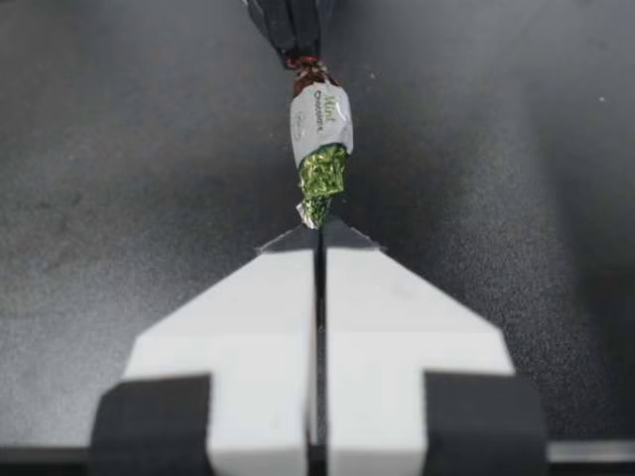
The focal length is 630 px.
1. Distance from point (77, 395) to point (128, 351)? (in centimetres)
3.8
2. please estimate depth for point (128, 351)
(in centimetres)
38.2
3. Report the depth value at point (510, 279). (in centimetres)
36.5
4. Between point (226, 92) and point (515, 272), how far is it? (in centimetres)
23.9
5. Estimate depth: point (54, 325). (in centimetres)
39.7
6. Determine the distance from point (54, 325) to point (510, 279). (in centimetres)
28.0
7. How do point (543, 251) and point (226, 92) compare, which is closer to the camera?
point (543, 251)
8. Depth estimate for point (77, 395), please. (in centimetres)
37.4
